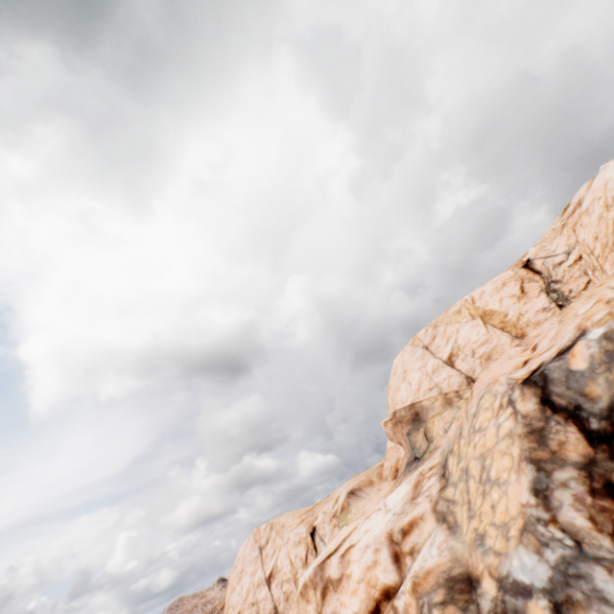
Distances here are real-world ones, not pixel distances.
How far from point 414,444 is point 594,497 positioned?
24.2 metres

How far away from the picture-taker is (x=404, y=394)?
38844mm

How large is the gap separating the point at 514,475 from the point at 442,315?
31666 millimetres

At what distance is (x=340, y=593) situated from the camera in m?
14.5

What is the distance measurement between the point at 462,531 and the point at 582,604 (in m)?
4.75

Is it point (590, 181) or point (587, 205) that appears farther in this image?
point (590, 181)

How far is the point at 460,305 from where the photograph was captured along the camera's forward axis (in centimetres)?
3628

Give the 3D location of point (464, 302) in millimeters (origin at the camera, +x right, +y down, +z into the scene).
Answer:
(17944, -491, 34906)

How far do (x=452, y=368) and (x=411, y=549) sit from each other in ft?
80.0

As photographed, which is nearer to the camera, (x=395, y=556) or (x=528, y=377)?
(x=528, y=377)

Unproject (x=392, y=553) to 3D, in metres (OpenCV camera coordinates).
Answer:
(3.87, 11.08, 13.83)

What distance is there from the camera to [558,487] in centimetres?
951

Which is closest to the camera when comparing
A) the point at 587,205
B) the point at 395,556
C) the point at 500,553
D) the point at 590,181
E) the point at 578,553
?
the point at 578,553

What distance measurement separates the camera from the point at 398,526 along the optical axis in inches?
558

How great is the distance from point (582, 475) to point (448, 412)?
63.1ft

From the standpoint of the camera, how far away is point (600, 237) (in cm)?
1700

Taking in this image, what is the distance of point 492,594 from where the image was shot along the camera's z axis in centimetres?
955

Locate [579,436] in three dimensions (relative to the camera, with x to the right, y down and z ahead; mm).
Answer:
(8988, 4281, 10109)

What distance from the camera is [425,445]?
1166 inches

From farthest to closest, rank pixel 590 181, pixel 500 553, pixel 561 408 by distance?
pixel 590 181
pixel 561 408
pixel 500 553

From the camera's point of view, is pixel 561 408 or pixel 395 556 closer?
pixel 561 408

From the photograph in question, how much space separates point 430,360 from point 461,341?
4629 millimetres

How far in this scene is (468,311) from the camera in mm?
34625
